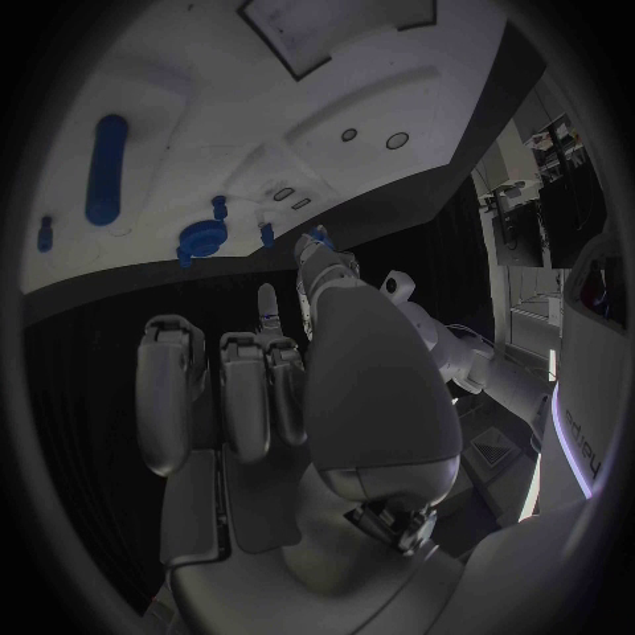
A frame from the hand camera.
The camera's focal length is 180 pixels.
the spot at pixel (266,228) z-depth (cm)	24
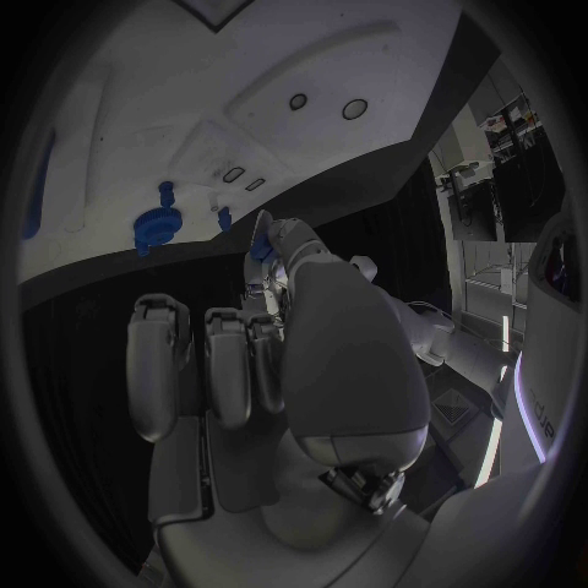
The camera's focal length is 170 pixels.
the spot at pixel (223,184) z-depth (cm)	15
